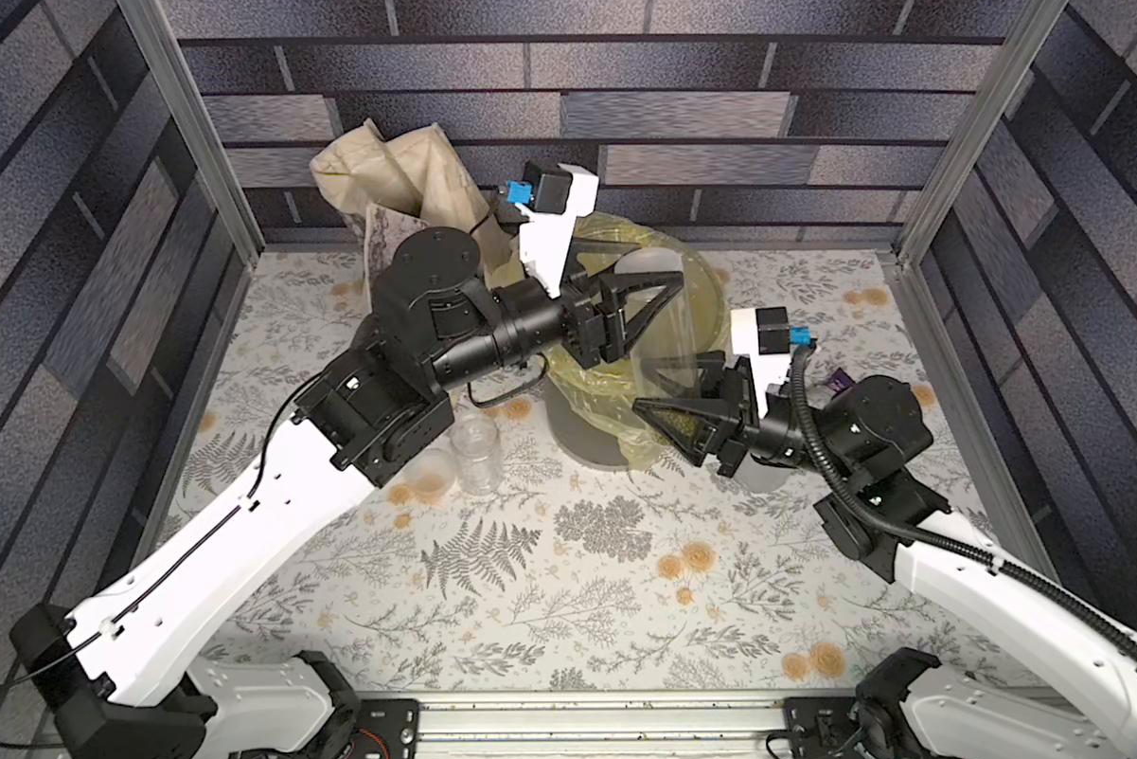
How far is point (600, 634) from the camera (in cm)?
82.6
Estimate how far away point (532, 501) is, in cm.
93.4
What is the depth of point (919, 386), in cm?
105.2
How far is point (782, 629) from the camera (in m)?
0.828
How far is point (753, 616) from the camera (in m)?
0.840
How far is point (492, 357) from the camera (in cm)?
49.9
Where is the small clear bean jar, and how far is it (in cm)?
(481, 467), 93.9 cm
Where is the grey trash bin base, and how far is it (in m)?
(603, 443), 0.725 m
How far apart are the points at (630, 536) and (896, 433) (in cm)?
45.5
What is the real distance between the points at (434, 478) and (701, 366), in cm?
47.4
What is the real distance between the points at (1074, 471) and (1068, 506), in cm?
4.9
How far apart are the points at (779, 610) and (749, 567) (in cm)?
5.9
